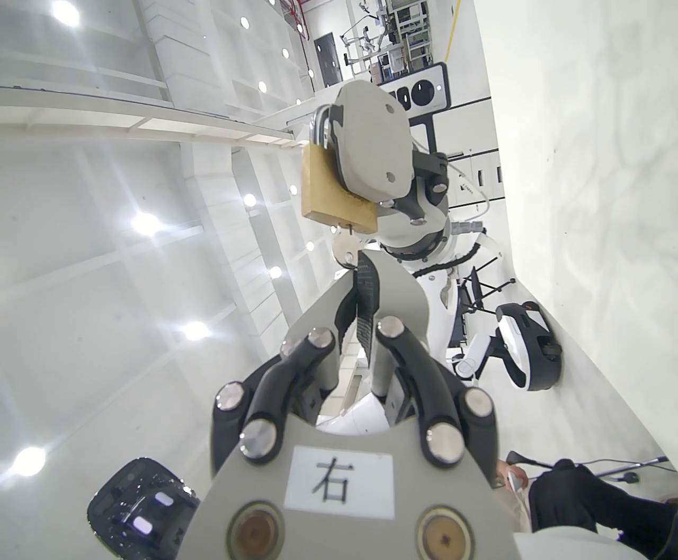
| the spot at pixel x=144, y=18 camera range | 2.79m |
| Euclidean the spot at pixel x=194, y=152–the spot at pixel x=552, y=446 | 4.82m |
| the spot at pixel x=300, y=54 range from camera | 5.31m |
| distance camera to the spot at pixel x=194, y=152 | 3.11m |
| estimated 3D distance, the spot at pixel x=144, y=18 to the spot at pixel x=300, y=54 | 3.32m |
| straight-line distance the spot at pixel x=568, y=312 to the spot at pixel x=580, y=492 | 0.88m |
